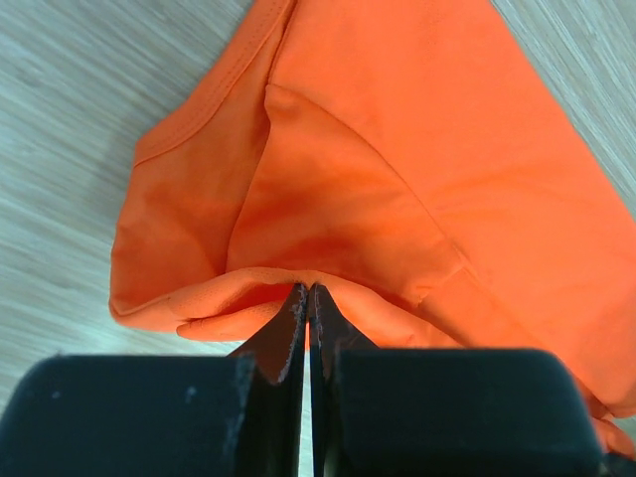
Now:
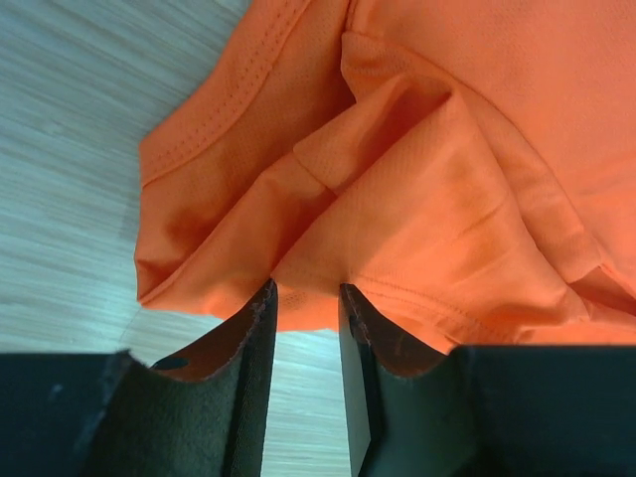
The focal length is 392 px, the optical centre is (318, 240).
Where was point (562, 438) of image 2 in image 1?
on the gripper
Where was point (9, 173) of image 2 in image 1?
[102, 192]
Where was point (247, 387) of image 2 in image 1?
on the gripper
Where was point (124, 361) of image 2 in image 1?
on the gripper
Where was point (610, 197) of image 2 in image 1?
[483, 242]
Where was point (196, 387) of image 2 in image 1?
on the gripper
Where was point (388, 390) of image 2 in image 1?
on the gripper
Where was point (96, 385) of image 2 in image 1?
on the gripper
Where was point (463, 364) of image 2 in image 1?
on the gripper
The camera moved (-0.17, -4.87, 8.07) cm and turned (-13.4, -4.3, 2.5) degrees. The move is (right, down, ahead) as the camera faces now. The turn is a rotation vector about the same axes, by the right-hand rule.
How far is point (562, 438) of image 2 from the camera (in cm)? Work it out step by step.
In image 1: it moves with the camera, so can't triangulate
Depth ≈ 3.0 cm
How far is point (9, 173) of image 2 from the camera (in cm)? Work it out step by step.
In image 1: (102, 192)
Lens distortion: small
With the camera's turn undone = (102, 192) rotated by (13.4, 4.3, -2.5) degrees = (125, 108)
Parallax in x = 125 - 9 = 116 px
Pixels from centre = 125 - 318 = -193 px
Depth = (focal length * move right - pixels from centre * move ahead) / parallax = (392 * (-0.17) - (-193) * 8.07) / 116 = (-66.64 - (-1557.51)) / 116 = 1490.87 / 116 = 12.9 cm
